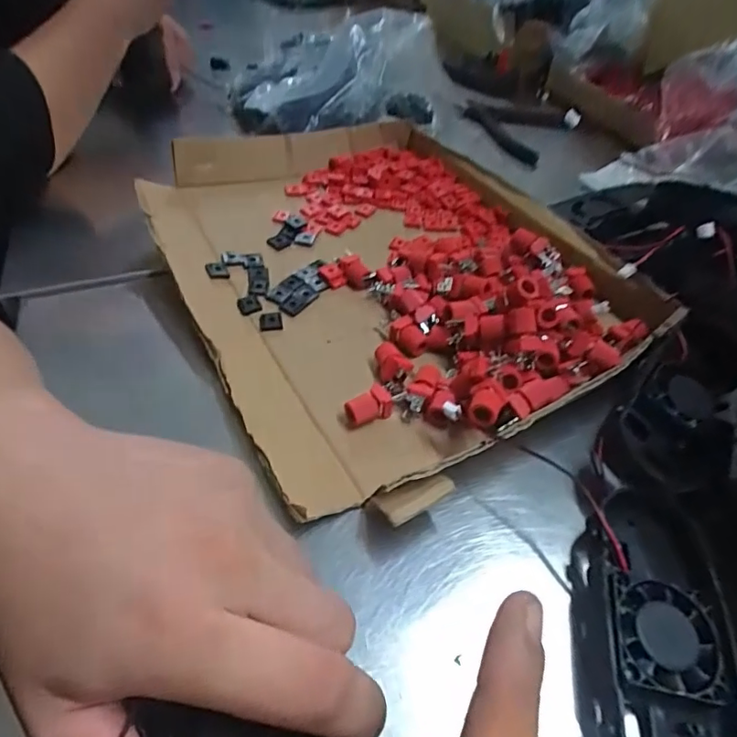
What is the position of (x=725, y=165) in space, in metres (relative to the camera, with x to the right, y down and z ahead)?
(0.290, -0.164, 0.434)

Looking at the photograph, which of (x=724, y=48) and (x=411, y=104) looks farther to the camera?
(x=411, y=104)

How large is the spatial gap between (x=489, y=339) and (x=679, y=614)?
154mm

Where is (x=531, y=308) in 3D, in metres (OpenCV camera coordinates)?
(0.089, -0.033, 0.292)

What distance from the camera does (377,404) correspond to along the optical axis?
284 mm

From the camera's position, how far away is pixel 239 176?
449 mm

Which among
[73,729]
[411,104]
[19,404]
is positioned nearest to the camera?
[73,729]

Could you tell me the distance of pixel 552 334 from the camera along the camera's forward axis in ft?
0.996

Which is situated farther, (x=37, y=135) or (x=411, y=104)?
(x=411, y=104)

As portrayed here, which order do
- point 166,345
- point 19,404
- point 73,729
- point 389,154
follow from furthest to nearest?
1. point 389,154
2. point 166,345
3. point 19,404
4. point 73,729

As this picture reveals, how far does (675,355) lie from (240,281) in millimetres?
266

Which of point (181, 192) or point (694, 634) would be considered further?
point (181, 192)

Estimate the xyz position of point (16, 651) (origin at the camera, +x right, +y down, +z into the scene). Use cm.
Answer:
(-10.1, 8.1, 15.3)

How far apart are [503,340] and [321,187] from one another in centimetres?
23.6

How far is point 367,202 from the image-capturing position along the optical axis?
445mm

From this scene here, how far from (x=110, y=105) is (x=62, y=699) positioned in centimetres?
62.1

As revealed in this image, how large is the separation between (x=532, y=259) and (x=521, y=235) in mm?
20

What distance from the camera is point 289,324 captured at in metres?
0.338

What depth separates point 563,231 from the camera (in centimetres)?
38.9

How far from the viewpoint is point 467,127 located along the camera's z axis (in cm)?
62.9

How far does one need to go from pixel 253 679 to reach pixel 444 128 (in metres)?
0.626

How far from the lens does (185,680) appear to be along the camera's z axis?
0.481 ft

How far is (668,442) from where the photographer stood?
252 mm
